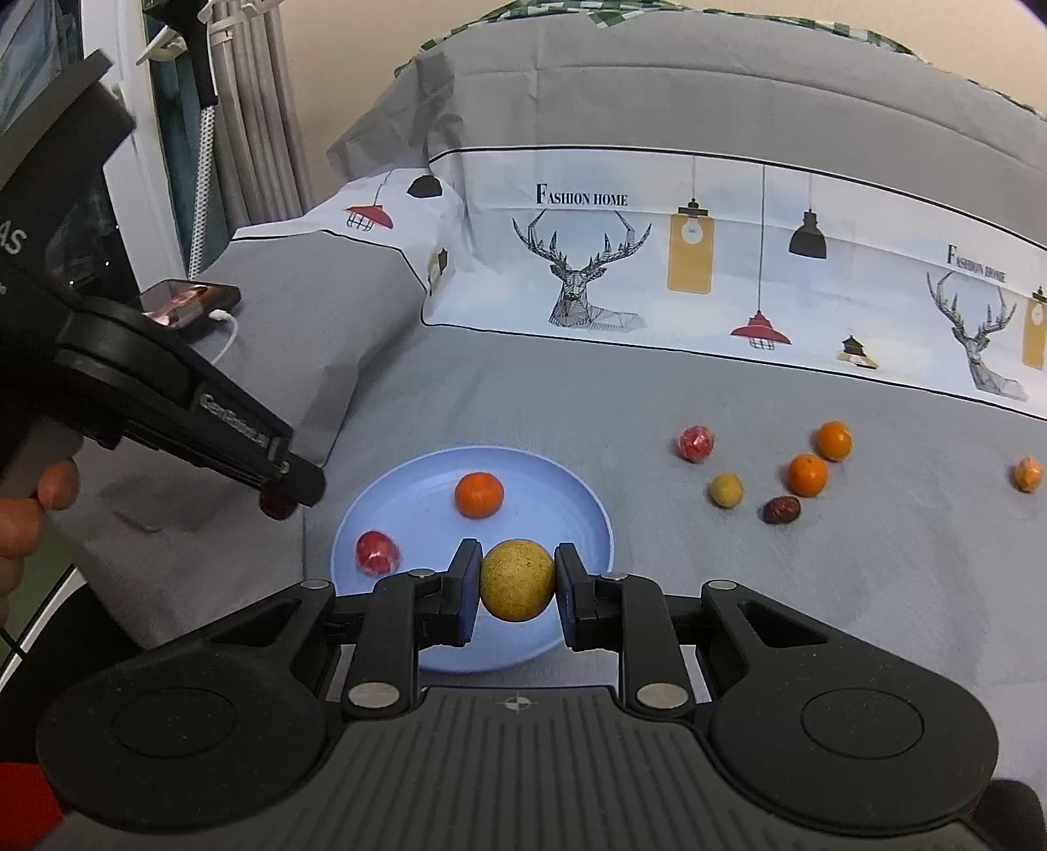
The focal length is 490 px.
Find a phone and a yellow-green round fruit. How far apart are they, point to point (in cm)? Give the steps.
Phone: pixel (187, 302), depth ≈ 35.5 cm
Yellow-green round fruit: pixel (517, 580), depth ≈ 12.0 cm
Difference across the image ≈ 34.1 cm
Depth difference = 35.5 − 12.0 = 23.5 cm
Straight-line distance = √(difference across the image² + depth difference²) = √(34.1² + 23.5²) = 41.4 cm
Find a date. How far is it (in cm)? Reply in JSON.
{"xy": [780, 509], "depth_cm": 34.5}
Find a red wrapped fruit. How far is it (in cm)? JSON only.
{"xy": [378, 552], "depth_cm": 32.6}
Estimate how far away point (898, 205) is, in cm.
46.7
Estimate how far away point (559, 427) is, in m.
0.463
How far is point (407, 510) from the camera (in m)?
0.382
